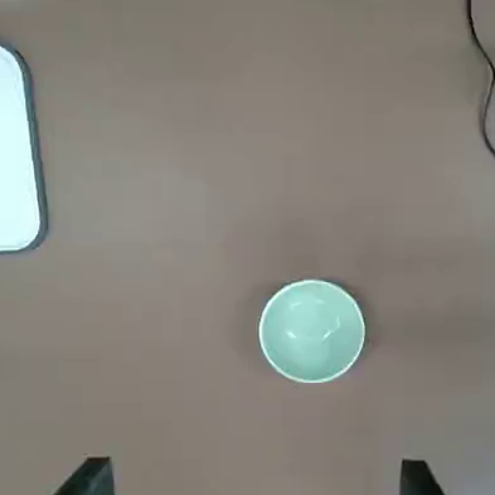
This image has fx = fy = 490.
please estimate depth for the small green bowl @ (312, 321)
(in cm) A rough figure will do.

Its depth is about 61cm.

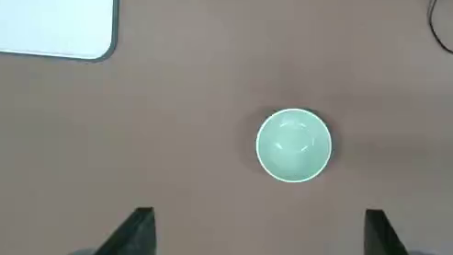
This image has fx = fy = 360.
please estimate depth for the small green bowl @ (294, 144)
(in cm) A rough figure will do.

Its depth is about 62cm.

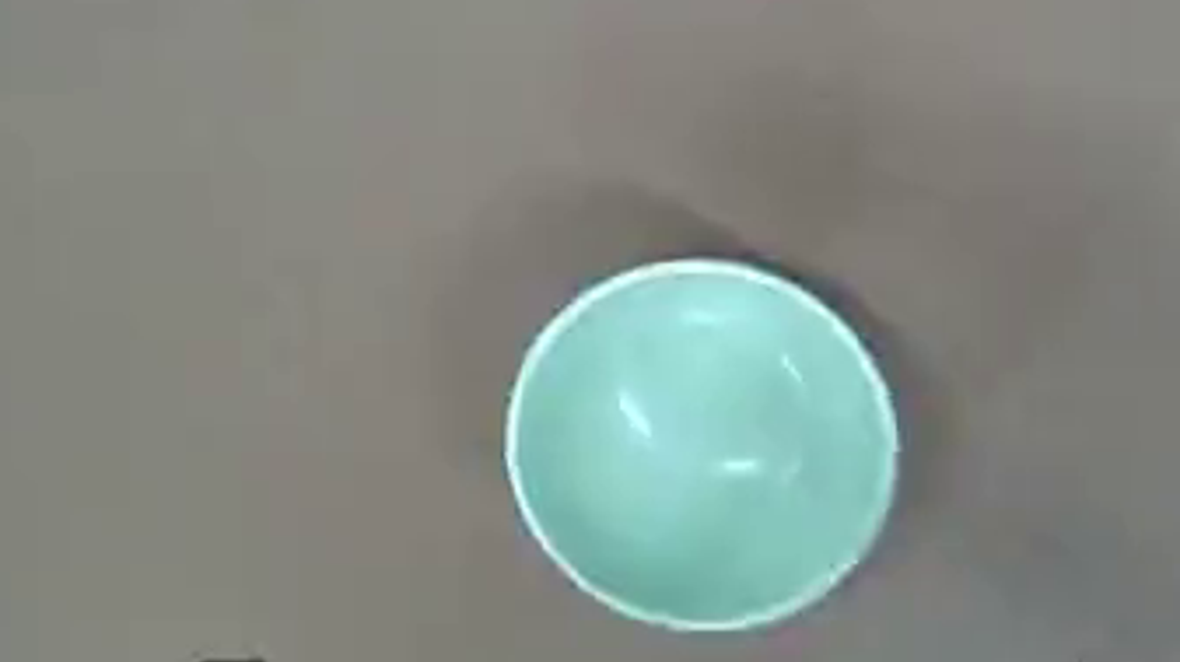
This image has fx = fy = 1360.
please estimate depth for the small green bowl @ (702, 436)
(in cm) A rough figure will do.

Its depth is about 47cm.

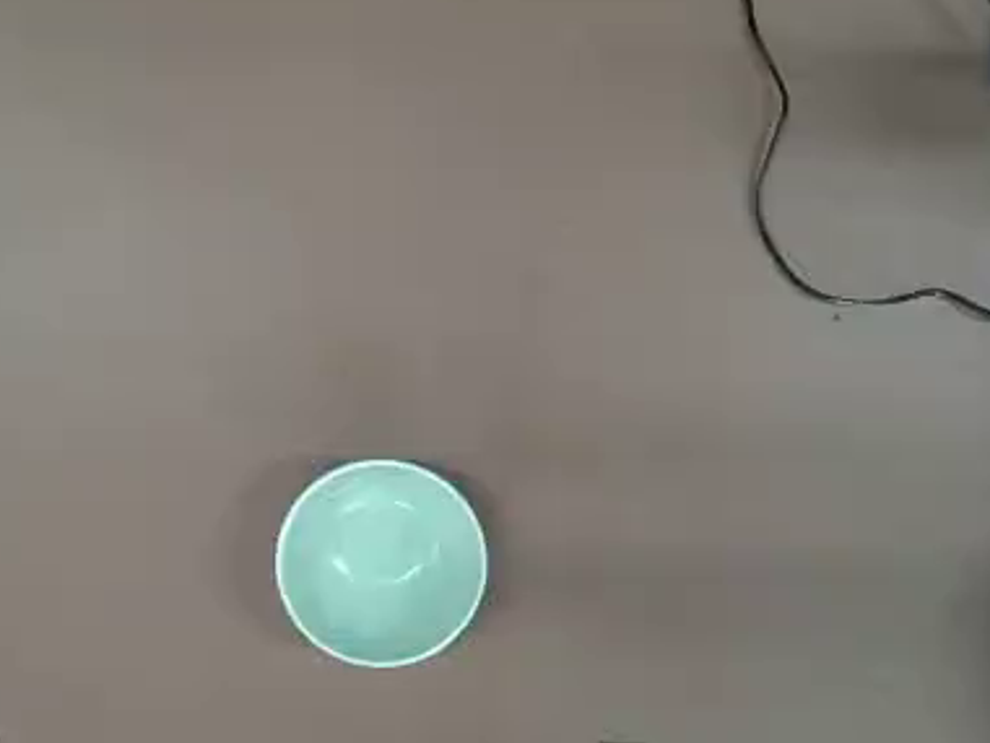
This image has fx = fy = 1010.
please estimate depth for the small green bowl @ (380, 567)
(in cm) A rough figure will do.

Its depth is about 62cm.

